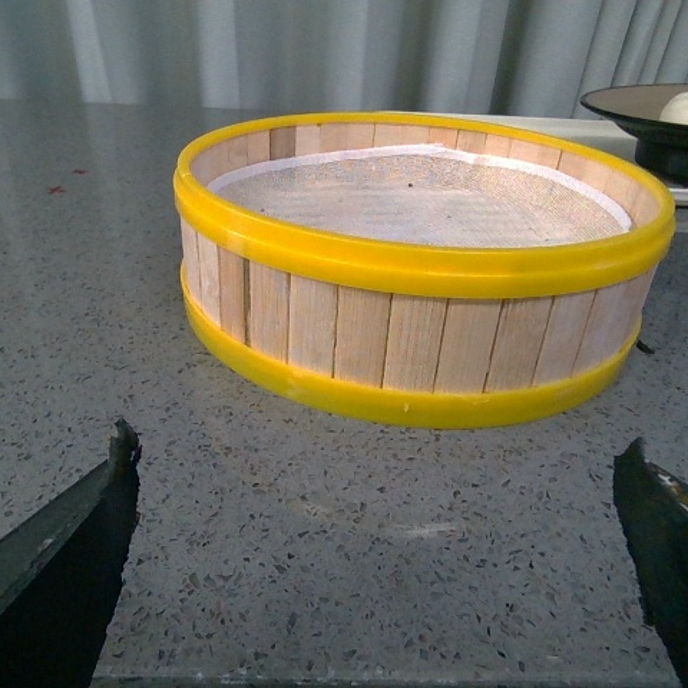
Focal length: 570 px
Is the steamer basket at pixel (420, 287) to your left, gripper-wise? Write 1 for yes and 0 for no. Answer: 0
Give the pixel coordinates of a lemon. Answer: no lemon in this image
